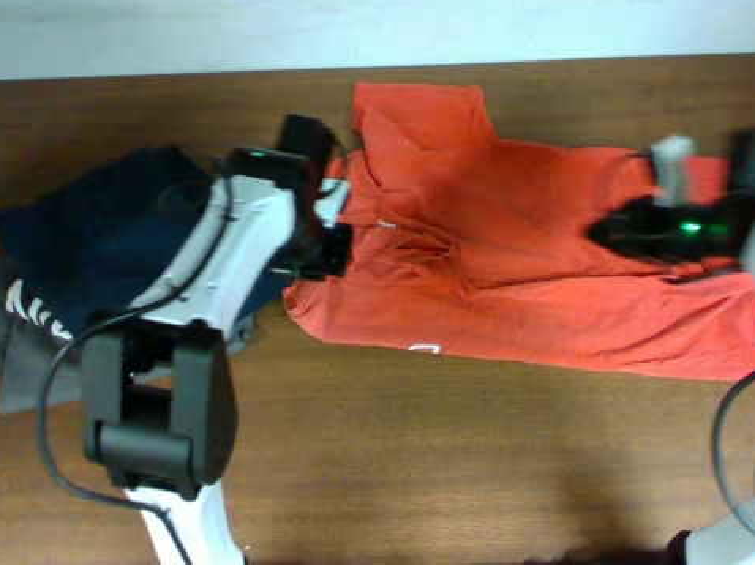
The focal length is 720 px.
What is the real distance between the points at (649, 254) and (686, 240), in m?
0.038
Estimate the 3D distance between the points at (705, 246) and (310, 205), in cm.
39.6
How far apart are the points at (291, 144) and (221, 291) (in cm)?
23.7
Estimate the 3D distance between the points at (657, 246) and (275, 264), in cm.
41.7
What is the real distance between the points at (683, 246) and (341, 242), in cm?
36.6
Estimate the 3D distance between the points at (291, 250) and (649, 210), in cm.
37.7
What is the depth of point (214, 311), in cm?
51.1
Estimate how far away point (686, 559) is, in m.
0.687
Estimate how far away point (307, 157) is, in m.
0.666
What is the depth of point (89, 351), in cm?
48.7
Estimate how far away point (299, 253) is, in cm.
76.6
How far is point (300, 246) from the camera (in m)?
0.756
